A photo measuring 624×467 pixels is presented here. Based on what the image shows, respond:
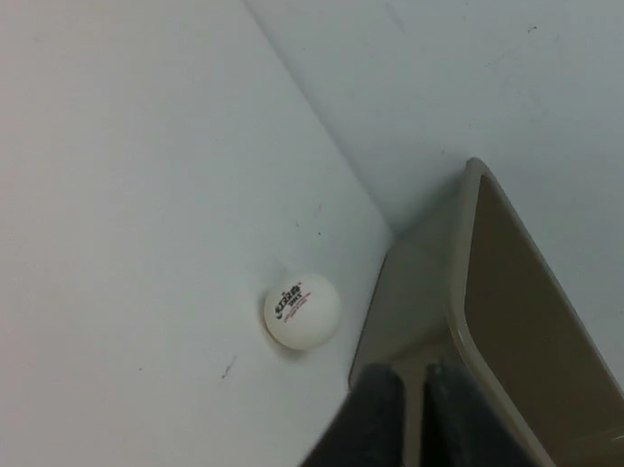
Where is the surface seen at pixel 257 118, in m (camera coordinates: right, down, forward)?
(-0.033, -0.072, 0.512)

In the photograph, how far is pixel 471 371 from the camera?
39.8 cm

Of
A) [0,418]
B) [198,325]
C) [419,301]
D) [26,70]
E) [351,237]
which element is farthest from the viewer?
[351,237]

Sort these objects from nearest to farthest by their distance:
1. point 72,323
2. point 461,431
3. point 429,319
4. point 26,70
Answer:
point 461,431
point 72,323
point 26,70
point 429,319

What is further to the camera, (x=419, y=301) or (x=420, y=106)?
(x=420, y=106)

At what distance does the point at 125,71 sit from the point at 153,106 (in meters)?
0.021

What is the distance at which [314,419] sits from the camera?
0.431m

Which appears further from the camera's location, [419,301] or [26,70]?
[419,301]

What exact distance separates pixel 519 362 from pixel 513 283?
73 mm

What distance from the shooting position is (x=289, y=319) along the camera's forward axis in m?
0.415

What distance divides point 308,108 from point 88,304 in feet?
0.962

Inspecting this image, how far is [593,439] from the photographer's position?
0.651 metres

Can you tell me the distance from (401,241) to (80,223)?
286mm

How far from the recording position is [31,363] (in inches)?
11.61

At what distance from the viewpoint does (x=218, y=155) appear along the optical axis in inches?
17.89

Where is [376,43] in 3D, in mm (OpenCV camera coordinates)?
(44, -132, 561)

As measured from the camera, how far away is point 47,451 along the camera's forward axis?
28.6 centimetres

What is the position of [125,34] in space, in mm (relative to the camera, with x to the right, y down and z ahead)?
(-94, -101, 425)

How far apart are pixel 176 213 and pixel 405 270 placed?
175mm

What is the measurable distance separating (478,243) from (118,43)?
0.972ft

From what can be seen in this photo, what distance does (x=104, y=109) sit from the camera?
386 millimetres

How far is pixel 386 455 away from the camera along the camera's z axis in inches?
3.51

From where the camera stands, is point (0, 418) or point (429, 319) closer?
point (0, 418)
